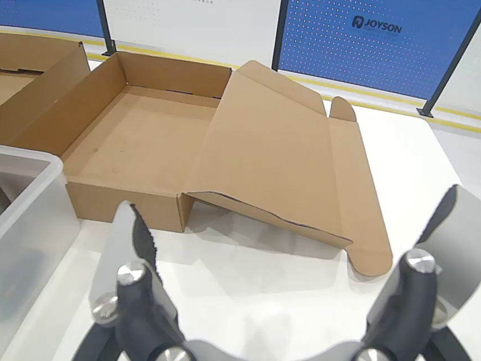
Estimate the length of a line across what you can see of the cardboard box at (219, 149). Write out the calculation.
Real span ≈ 47.6 cm
Edge pixels: (42, 114), (371, 180)
Span in pixels = √((371 - 42)² + (180 - 114)²) = 336 px
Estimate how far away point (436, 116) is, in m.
2.379
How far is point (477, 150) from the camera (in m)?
2.095
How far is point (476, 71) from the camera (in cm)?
214.9
